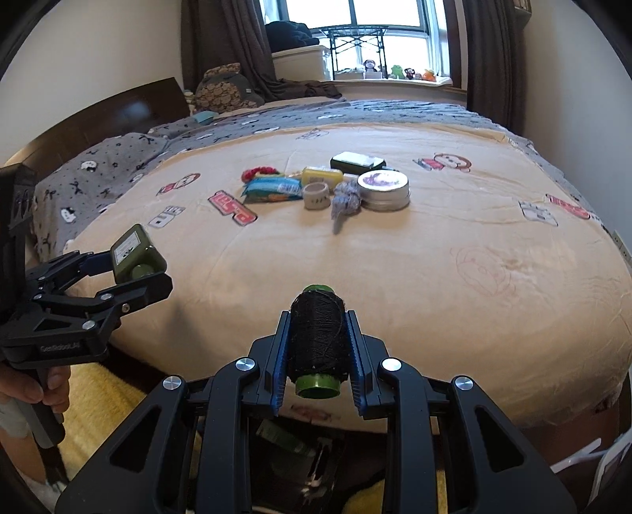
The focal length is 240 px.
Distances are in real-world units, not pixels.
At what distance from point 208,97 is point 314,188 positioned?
177.9 centimetres

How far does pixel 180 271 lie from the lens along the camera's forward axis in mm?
256

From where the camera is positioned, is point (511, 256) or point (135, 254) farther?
point (511, 256)

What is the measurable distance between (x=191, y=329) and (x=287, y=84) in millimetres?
1825

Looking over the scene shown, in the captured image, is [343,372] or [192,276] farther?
[192,276]

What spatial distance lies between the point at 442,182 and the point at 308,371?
34.8cm

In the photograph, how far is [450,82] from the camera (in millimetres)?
1180

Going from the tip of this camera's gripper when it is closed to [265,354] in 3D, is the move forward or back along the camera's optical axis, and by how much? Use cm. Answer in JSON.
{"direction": "back", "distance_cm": 4.3}

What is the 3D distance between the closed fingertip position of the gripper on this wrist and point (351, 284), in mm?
87

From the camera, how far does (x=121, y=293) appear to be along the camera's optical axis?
0.357 feet

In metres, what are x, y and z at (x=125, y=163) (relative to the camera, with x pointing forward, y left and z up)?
(0.766, 0.836, 0.424)

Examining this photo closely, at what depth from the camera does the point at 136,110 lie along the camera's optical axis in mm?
1041

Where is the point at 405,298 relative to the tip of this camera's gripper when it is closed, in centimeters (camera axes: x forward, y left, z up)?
(6.0, -7.3, 0.5)

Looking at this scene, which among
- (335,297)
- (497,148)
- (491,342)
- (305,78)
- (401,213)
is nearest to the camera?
(335,297)

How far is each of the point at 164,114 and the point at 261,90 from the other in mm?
741

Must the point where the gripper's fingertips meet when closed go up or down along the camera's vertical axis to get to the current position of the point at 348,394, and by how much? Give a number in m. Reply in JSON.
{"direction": "down", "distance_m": 0.080}

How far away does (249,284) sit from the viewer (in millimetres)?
227

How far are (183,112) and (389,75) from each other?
1.863 metres

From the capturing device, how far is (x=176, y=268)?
26.0cm

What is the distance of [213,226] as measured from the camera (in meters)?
0.313

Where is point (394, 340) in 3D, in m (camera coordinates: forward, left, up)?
(0.172, -0.060, -0.062)

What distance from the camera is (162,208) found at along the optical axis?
40.6 cm

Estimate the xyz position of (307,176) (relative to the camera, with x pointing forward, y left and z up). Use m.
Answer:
(0.322, 0.012, 0.114)

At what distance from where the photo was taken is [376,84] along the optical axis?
54.13 inches

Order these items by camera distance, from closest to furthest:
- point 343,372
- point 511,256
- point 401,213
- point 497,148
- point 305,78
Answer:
point 343,372
point 511,256
point 401,213
point 497,148
point 305,78

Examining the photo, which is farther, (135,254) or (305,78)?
(305,78)

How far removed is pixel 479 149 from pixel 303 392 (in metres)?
0.598
